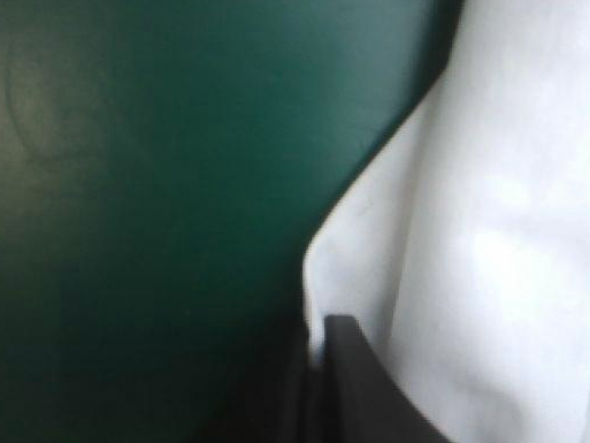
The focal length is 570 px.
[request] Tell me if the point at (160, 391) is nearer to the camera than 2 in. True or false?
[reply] false
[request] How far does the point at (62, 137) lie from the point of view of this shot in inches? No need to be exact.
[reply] 4 in
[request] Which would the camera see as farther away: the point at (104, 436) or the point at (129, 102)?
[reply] the point at (104, 436)
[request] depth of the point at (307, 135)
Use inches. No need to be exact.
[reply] 4 in
